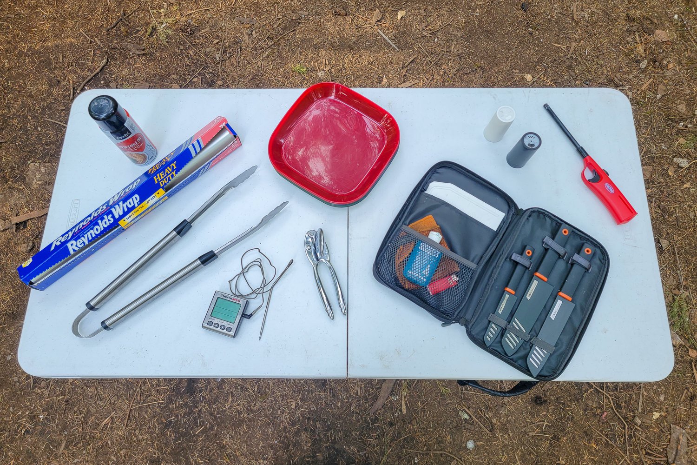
I'd like the distance from the camera to the black knife case. (Unit: cm) Round it. Format: JSON
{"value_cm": 89}
2.9 cm wide hole, the red butane lighter pass or not
Format: JSON
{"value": false}
Check whether the width of the red square plate is under 10 cm. Format: JSON
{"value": false}
